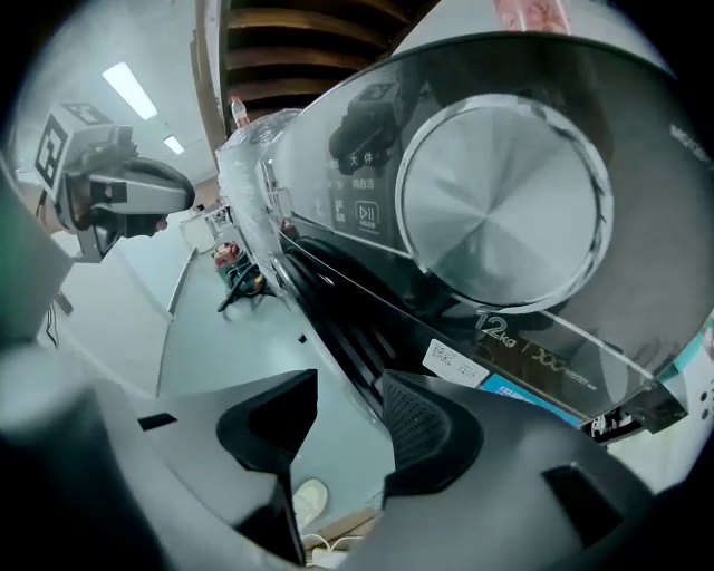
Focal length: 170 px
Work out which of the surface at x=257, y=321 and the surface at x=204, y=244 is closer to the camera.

The surface at x=257, y=321.

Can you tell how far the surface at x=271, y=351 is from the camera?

0.911 m.

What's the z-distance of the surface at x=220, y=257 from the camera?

1.125 m.

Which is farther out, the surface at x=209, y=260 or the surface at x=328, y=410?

The surface at x=209, y=260.

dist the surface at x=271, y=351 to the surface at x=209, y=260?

2.423 m.

